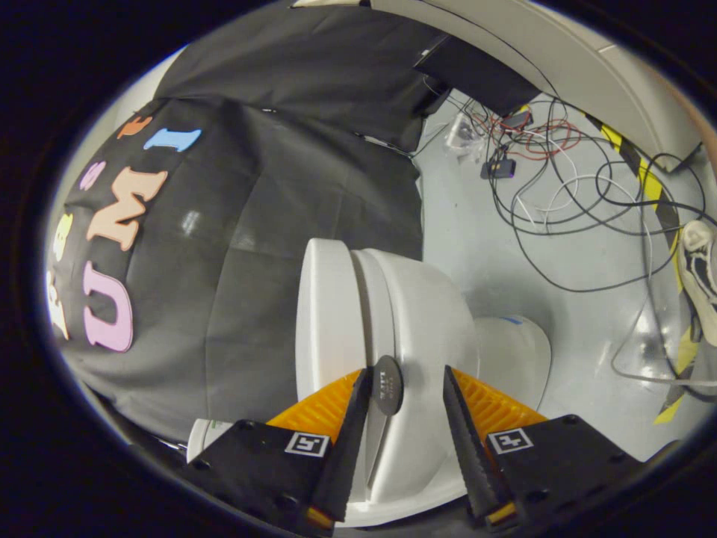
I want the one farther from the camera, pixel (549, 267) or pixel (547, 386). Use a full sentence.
Between pixel (549, 267) and pixel (547, 386), the one lying at greater depth is pixel (549, 267).

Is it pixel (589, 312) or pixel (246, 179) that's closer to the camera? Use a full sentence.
Looking at pixel (589, 312) and pixel (246, 179), what sits nearer the lens is pixel (589, 312).

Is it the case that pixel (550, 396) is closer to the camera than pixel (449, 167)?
Yes

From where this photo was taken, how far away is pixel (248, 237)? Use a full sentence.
By my estimate, pixel (248, 237) is 67.8 cm from the camera.

